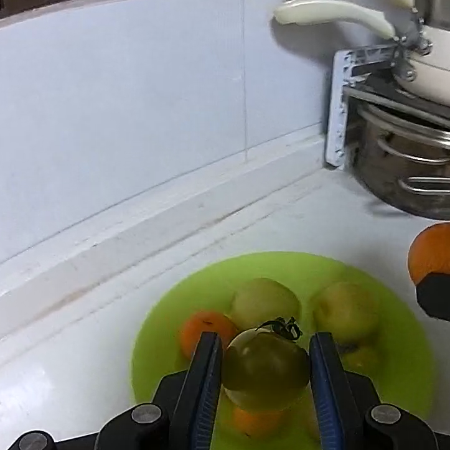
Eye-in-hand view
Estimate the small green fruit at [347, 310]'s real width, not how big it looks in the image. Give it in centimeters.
Approximately 4.9 centimeters.

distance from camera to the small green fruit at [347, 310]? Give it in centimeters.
About 26.6 centimeters from the camera.

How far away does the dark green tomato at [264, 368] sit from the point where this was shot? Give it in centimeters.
Roughly 11.1 centimeters.

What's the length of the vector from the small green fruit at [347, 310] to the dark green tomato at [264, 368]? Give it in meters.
~0.165 meters

